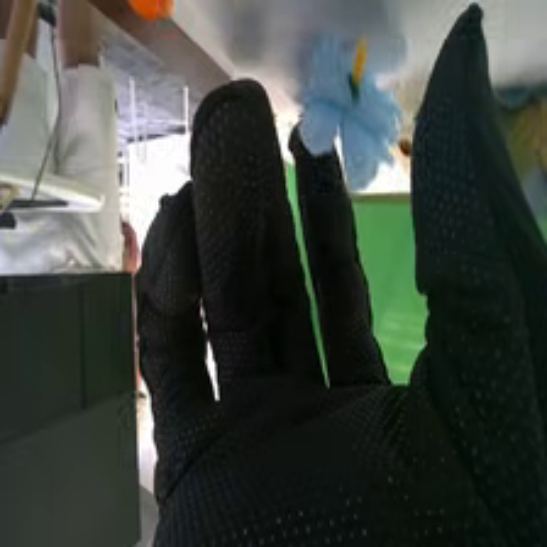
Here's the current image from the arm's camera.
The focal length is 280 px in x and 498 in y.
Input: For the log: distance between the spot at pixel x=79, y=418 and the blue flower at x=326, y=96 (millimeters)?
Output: 631 mm
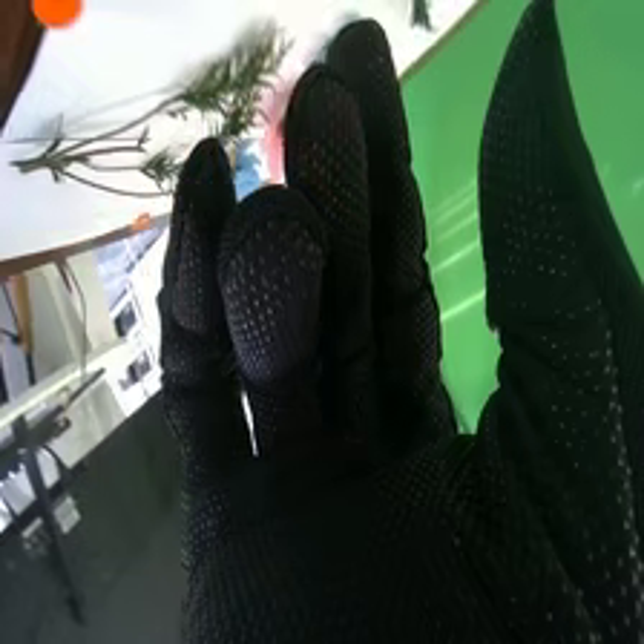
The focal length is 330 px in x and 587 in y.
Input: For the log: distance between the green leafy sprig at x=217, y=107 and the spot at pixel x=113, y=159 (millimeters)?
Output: 64 mm
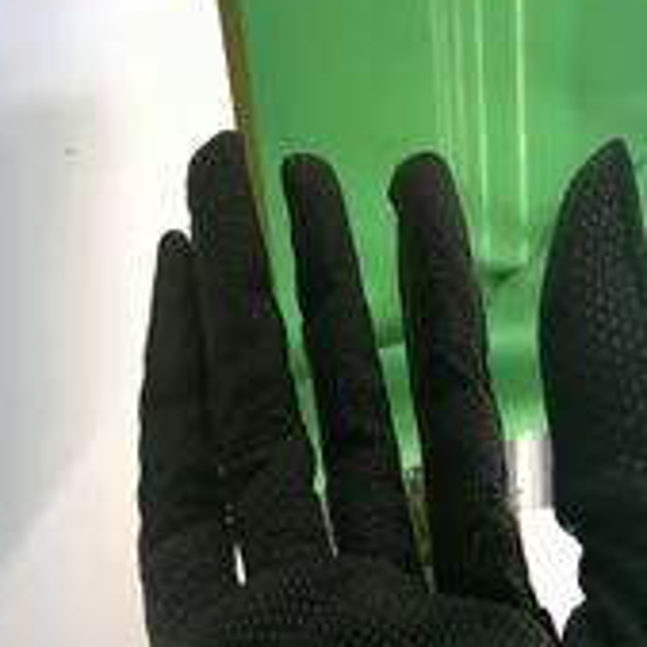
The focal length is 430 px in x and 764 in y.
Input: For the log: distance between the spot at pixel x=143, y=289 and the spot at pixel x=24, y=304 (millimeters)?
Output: 81 mm
